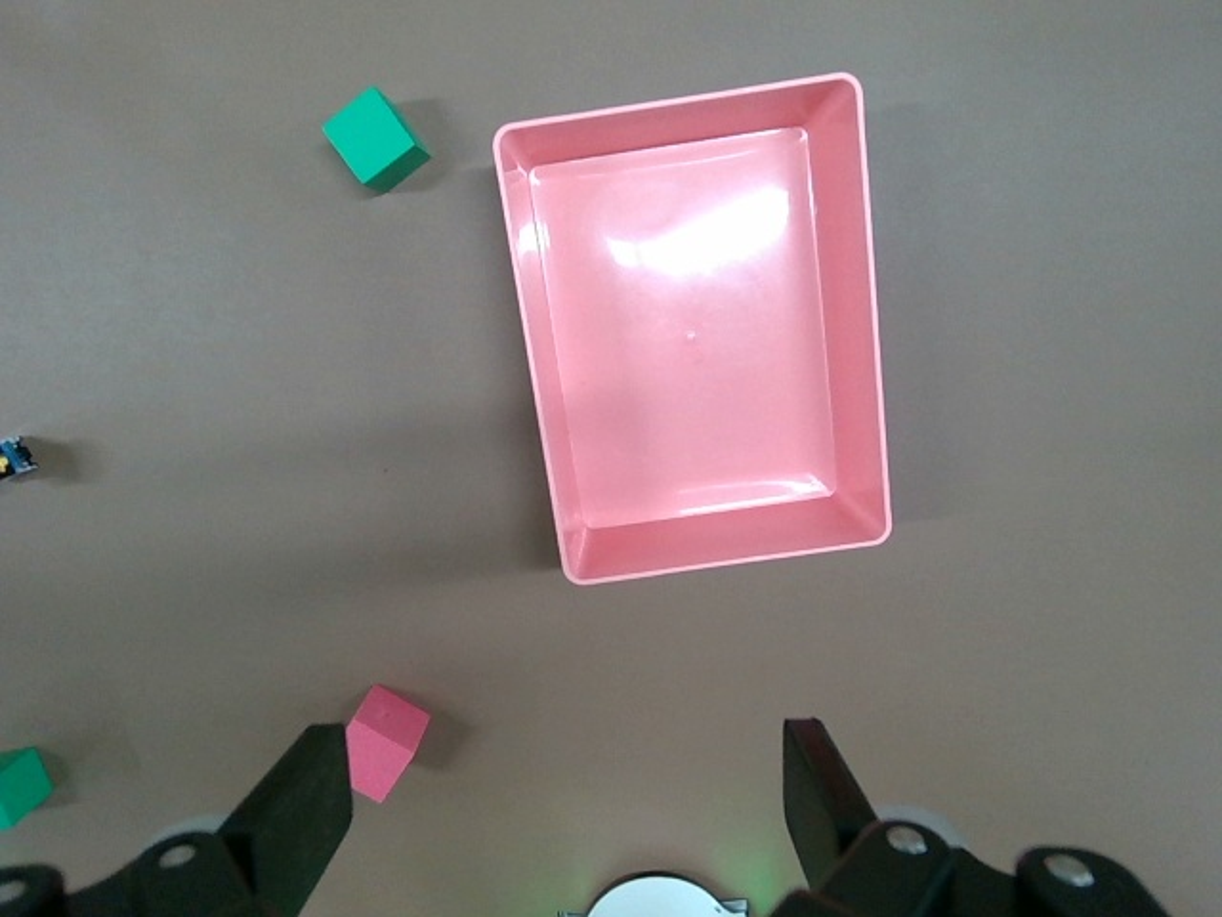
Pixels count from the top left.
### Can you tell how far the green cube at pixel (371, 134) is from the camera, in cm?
52.7 cm

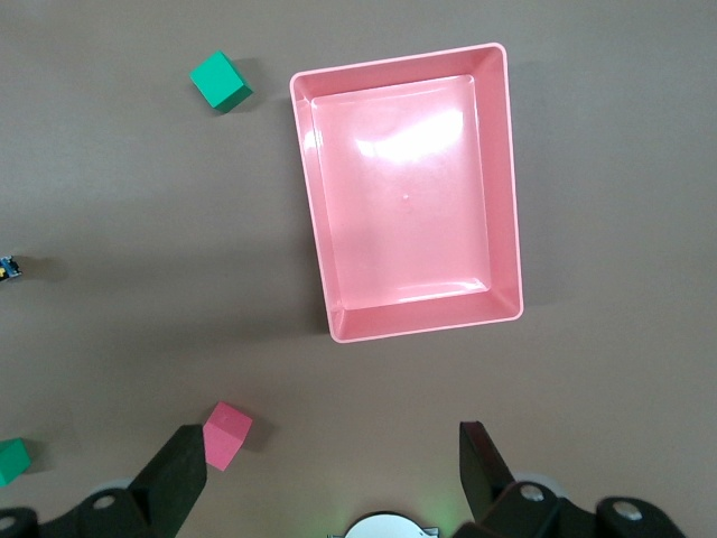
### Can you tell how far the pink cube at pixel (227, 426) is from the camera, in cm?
63.9 cm

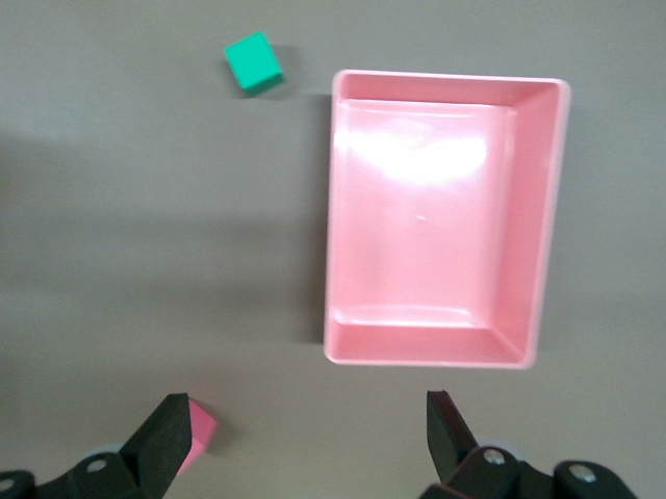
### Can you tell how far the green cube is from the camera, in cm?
45.3 cm

